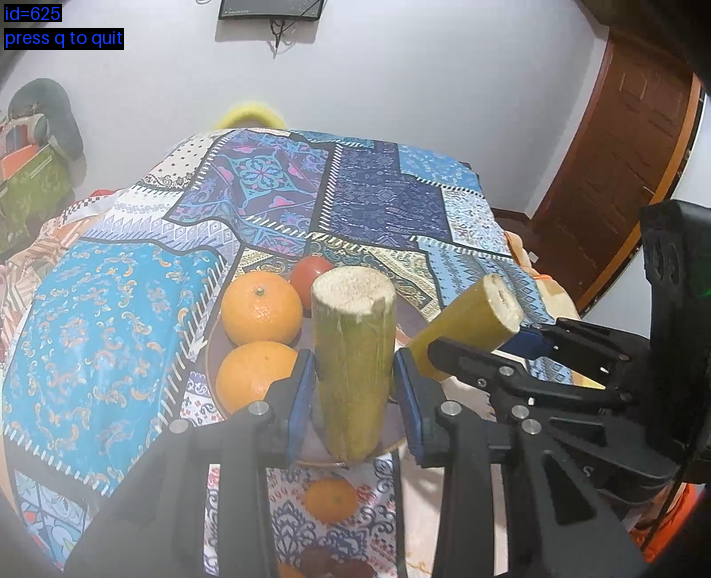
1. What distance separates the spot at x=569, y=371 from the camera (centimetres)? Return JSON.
{"result_cm": 26.4}
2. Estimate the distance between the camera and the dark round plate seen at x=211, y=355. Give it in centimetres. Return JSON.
{"result_cm": 18.9}
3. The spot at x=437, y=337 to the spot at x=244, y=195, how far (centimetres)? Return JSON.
{"result_cm": 31.1}
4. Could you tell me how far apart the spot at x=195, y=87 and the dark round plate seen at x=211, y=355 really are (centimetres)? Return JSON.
{"result_cm": 118.3}
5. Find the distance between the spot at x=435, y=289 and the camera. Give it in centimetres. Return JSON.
{"result_cm": 32.7}
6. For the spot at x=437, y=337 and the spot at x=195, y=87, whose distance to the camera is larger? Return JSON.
{"result": "spot at x=195, y=87"}
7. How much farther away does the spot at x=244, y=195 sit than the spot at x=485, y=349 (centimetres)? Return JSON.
{"result_cm": 20.4}
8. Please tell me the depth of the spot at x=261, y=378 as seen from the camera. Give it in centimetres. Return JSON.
{"result_cm": 15.0}
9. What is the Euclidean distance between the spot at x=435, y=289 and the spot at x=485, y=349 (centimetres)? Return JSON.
{"result_cm": 20.0}
